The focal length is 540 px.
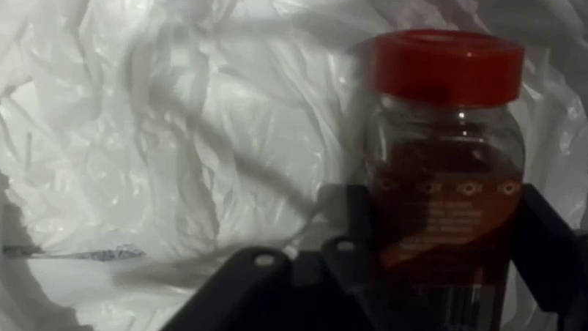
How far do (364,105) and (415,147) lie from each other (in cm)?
3.9

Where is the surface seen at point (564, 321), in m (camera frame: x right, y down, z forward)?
(0.063, 0.037, 0.122)

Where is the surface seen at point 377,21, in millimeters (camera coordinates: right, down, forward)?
(27, -46, 168)

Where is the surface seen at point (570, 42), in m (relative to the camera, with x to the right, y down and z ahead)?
(0.082, -0.037, 0.152)

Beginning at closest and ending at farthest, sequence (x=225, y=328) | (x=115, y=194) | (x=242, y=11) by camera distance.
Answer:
(x=225, y=328)
(x=242, y=11)
(x=115, y=194)

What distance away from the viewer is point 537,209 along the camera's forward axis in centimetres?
14.2

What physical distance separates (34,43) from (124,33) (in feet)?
0.098

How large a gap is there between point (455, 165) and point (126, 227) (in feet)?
0.391

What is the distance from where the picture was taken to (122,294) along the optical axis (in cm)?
20.6

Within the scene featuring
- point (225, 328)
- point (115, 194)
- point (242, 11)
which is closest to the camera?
point (225, 328)

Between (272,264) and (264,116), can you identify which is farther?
(264,116)

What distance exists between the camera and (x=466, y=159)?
0.139 metres

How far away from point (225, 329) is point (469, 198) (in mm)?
74

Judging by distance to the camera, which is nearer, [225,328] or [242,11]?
[225,328]

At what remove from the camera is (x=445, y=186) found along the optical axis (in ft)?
0.454

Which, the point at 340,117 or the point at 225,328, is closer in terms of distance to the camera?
the point at 225,328

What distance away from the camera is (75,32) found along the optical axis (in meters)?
0.175

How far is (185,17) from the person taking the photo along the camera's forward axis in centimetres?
16.9

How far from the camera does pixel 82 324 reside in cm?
21.2

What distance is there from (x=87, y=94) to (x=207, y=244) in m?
0.064

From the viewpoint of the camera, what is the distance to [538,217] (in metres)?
0.139

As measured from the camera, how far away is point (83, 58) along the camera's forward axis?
17.8 centimetres

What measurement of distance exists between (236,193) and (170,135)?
0.096ft
